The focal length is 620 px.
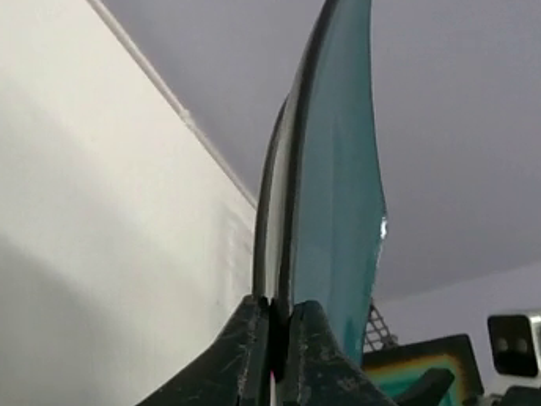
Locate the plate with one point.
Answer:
[337, 169]

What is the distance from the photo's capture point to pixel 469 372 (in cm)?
72.5

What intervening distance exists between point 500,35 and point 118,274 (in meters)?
0.48

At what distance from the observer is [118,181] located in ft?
1.65

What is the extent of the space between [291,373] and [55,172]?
36.7cm

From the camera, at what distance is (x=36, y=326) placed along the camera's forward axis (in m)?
0.36

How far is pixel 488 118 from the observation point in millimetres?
761

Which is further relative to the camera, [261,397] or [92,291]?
[92,291]

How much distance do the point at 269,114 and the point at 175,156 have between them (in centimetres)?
15.7

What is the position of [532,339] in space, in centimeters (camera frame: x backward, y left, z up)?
(-37.0, -16.4, -8.5)

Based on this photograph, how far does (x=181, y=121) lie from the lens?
0.67 m

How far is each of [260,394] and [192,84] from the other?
635 millimetres

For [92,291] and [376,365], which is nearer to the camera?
[92,291]

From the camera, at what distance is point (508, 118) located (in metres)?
0.76

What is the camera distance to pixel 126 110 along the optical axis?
1.826 feet

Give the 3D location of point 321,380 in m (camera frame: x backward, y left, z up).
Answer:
(-0.090, -0.008, -0.026)

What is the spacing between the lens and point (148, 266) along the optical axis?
0.50 m
